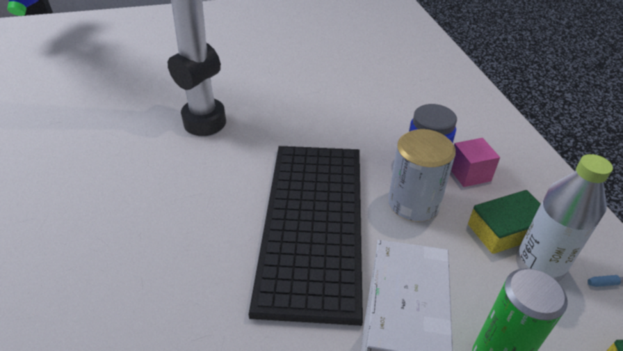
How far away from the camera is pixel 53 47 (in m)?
1.01

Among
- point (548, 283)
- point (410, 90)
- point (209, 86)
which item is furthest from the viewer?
point (410, 90)

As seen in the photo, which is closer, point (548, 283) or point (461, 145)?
point (548, 283)

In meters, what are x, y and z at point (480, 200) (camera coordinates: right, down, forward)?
(0.246, 0.037, 0.682)

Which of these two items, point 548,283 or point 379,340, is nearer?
point 379,340

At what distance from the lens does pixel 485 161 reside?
0.68 metres

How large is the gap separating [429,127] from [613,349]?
0.33 meters

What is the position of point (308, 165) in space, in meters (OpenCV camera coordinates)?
(-0.005, -0.015, 0.711)

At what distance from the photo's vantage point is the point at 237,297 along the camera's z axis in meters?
0.56

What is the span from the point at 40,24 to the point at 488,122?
3.305 ft

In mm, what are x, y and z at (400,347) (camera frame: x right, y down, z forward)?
(65, 126, 346)

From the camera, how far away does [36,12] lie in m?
1.57

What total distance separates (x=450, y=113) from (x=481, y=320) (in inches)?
11.33

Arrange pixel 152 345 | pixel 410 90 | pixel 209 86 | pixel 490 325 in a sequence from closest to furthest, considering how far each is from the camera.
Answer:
1. pixel 490 325
2. pixel 152 345
3. pixel 209 86
4. pixel 410 90

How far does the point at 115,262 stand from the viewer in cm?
60.0

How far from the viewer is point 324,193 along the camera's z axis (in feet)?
2.19

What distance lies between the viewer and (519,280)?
424mm

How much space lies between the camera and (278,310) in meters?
0.54

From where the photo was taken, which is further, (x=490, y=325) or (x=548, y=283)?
(x=490, y=325)

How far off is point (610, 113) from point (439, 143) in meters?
1.84

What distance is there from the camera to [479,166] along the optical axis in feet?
2.23

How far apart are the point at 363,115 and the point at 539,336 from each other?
1.633 feet

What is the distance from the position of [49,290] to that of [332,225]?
0.36 m
